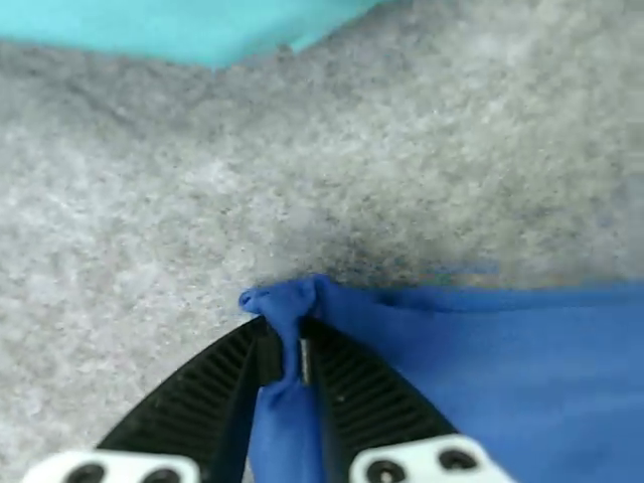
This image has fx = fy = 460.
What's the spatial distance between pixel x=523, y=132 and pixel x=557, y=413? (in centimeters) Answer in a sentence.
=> Going straight from pixel x=523, y=132 to pixel x=557, y=413 covers 7.1 cm.
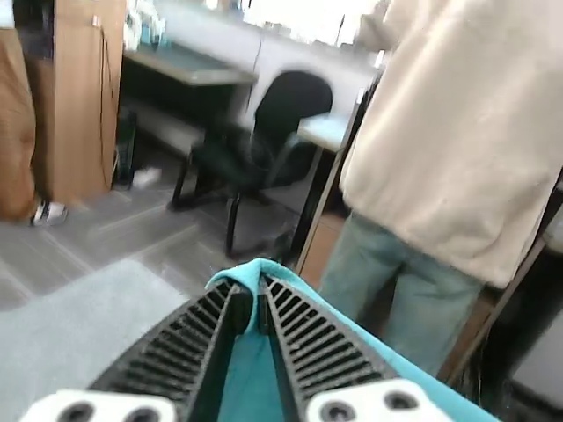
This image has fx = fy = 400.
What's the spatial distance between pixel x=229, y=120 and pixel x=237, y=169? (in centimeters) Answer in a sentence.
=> Going straight from pixel x=229, y=120 to pixel x=237, y=169 covers 56.8 cm.
